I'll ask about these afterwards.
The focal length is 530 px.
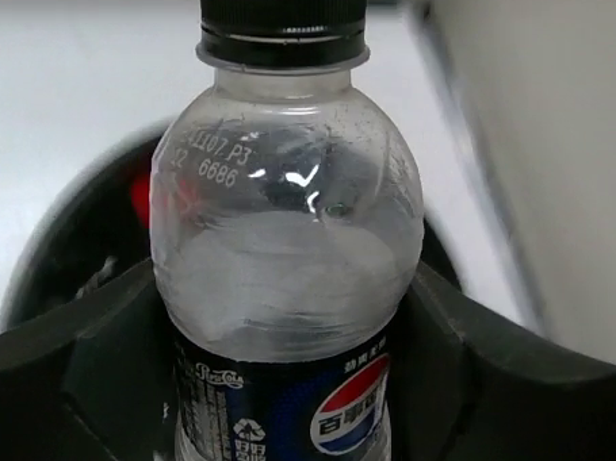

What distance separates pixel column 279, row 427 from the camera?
11.1 centimetres.
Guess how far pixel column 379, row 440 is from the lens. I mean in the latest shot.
Around 13.3 centimetres.
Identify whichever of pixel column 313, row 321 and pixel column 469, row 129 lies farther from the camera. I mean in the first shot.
pixel column 469, row 129
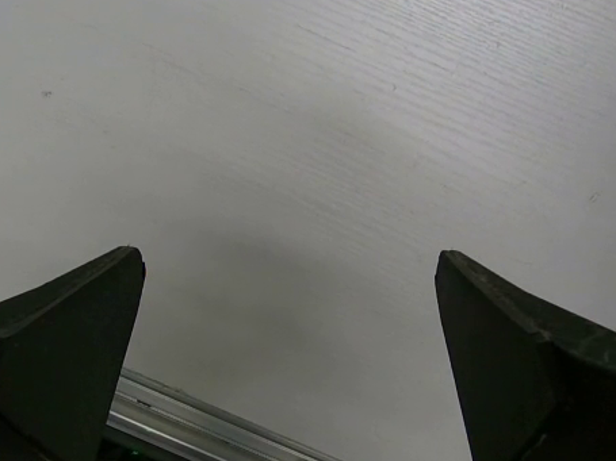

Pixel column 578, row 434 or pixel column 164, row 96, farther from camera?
Pixel column 164, row 96 is further away.
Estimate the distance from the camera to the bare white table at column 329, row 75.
Maybe 27.7 centimetres.
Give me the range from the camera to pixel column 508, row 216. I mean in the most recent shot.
It's roughly 28.8 centimetres from the lens.
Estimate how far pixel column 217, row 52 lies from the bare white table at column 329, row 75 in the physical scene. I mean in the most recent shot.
roughly 6.1 centimetres
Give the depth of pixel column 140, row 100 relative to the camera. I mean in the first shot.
Its depth is about 54.5 centimetres.
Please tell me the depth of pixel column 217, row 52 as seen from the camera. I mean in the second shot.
Somewhere near 27.7 centimetres.
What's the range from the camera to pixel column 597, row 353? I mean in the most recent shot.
7.7 centimetres.
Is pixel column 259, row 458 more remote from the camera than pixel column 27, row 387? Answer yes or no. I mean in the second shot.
Yes.
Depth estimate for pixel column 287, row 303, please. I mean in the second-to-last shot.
Close to 9.9 centimetres.
